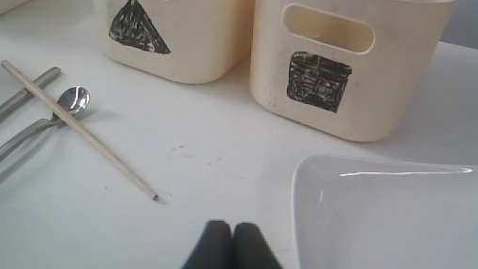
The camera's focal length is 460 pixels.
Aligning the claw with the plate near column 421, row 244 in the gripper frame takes 14.1cm right and 12.5cm down.
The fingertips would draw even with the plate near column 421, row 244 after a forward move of 18.6cm.
